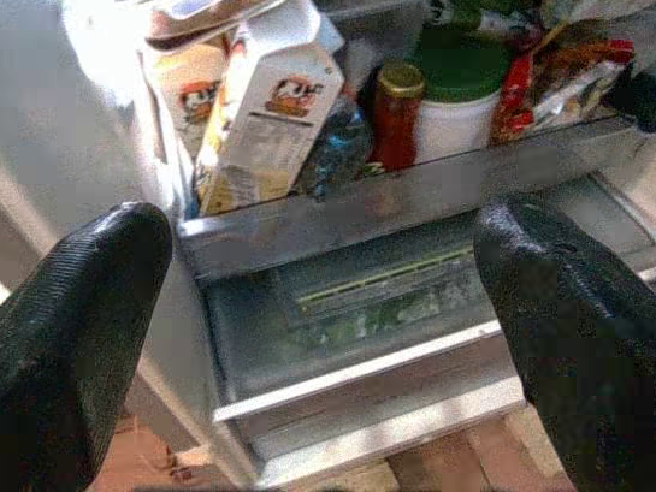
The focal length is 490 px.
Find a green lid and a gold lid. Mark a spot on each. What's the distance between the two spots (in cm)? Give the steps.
Green lid: pixel (462, 67), depth ~ 41.3 cm
Gold lid: pixel (401, 79), depth ~ 38.9 cm
Gap across the image ~ 6.0 cm
Depth gap = 41.3 - 38.9 = 2.4 cm
Distance = sqrt(gap across the image**2 + depth gap**2) = sqrt(6.0**2 + 2.4**2) = 6.5 cm
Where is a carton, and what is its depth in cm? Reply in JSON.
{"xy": [281, 86], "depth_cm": 34.1}
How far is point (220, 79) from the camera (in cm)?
42.1
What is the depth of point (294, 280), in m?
0.50
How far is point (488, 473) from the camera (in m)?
0.70
